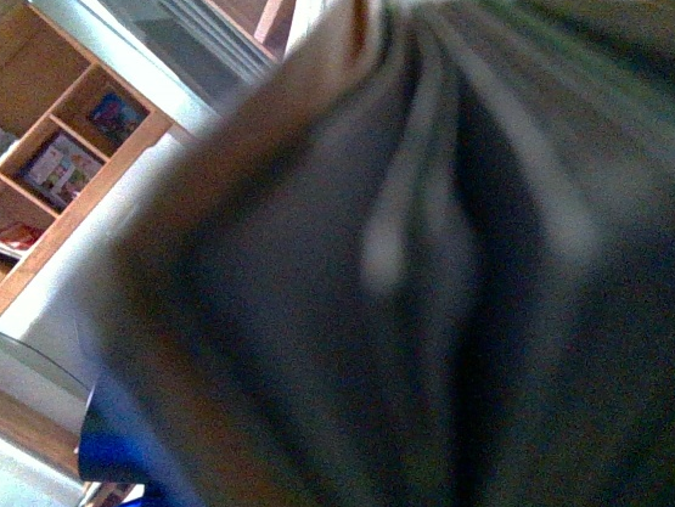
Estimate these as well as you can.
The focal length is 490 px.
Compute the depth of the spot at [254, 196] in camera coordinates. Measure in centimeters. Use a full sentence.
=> The z-distance from the camera to the spot at [254, 196] is 9.2cm.
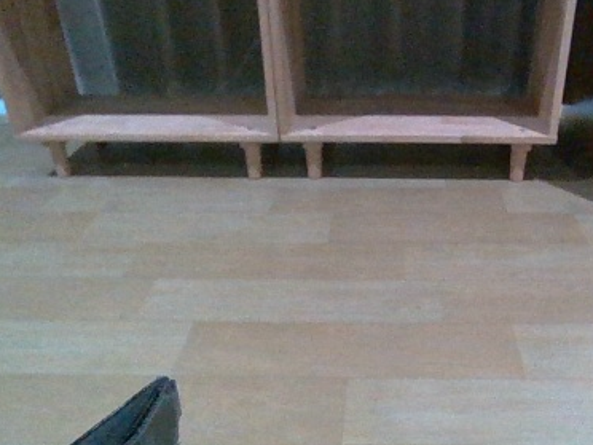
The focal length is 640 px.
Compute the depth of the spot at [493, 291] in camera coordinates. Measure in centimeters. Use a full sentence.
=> The z-distance from the camera to the spot at [493, 291] is 100.9cm.
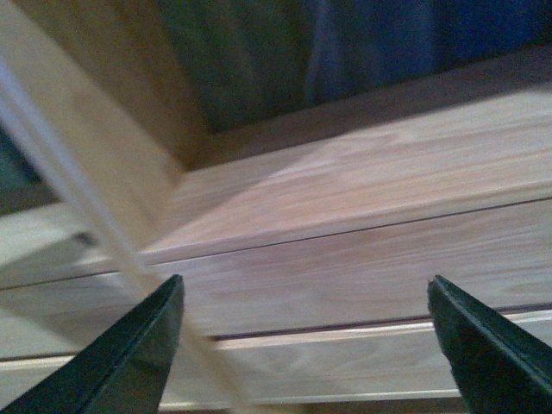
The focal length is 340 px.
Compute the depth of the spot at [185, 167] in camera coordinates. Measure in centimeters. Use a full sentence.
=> The z-distance from the camera to the spot at [185, 167] is 50.5cm.
